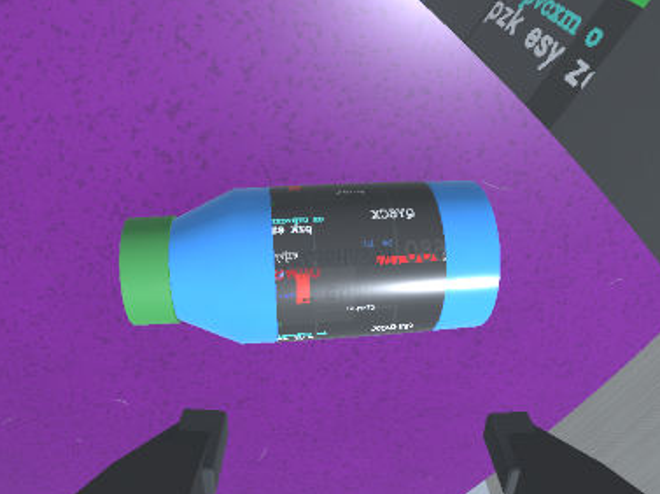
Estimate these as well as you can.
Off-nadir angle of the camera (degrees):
39°
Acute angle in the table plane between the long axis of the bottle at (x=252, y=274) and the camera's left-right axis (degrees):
2°
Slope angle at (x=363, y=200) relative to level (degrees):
86°
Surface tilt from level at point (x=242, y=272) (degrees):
36°
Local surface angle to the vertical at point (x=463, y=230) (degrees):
33°
